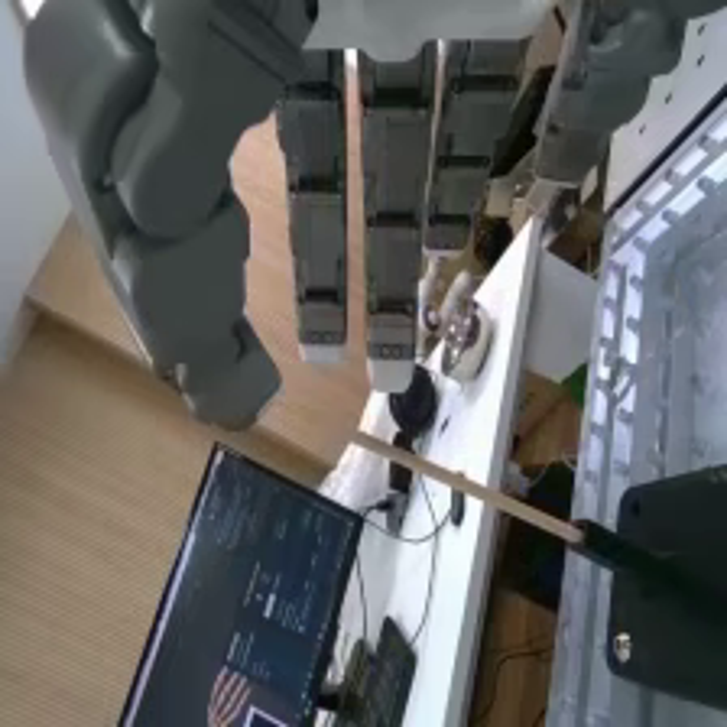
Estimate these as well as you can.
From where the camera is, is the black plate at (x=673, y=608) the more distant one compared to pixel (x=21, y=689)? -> no
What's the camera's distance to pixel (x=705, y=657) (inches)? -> 6.6 in, roughly.
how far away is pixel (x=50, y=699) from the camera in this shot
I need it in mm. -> About 2118 mm.
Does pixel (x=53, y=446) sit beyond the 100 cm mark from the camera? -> yes
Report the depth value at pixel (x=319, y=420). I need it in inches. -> I'd estimate 100.7 in.
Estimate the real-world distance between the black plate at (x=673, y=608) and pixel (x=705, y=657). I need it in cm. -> Roughly 1.9 cm in a straight line.
